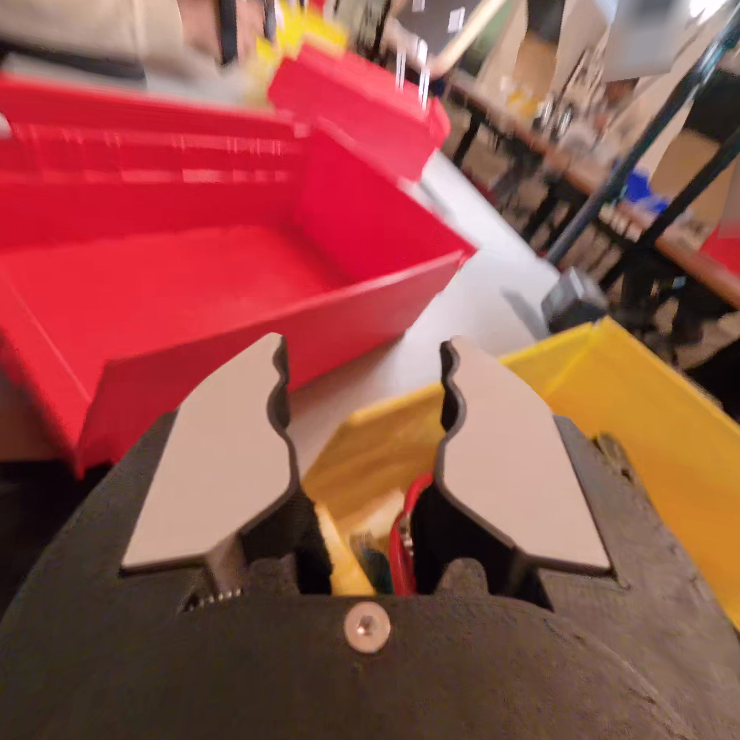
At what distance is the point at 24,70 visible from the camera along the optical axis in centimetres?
43.0

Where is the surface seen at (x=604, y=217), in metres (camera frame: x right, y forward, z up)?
(1.072, 1.756, 0.697)

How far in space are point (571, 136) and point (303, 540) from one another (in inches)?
111.44

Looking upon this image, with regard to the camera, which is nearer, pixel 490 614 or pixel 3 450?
pixel 490 614

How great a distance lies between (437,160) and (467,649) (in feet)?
3.304

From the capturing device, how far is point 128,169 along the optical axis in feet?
0.900

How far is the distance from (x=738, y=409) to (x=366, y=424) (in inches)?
79.48

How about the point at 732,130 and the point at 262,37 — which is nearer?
the point at 262,37

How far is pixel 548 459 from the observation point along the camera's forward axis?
0.080 meters

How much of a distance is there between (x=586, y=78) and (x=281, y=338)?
395.5cm

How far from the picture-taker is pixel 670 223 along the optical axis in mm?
1217

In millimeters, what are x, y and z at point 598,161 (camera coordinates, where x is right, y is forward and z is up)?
(1371, 2294, 1254)

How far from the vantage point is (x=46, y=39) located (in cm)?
44.2

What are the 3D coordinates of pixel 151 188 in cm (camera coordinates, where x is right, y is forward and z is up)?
(-17.0, 29.3, 14.1)

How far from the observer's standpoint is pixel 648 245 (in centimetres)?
127.8

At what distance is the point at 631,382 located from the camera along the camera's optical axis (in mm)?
312

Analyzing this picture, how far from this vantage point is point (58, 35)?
1.457 feet

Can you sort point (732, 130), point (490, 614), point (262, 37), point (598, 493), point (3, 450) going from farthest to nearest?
point (732, 130), point (262, 37), point (3, 450), point (598, 493), point (490, 614)

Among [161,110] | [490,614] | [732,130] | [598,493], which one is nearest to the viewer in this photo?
[490,614]

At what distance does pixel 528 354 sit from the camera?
0.236 meters

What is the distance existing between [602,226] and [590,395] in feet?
5.965

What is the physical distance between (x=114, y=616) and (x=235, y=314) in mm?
268
